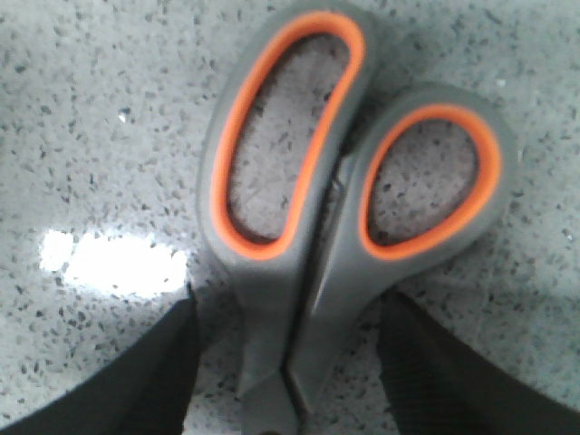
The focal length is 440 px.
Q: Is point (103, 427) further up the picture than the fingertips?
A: no
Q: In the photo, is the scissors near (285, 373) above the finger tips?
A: no
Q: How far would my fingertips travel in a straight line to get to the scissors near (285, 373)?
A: 14 millimeters
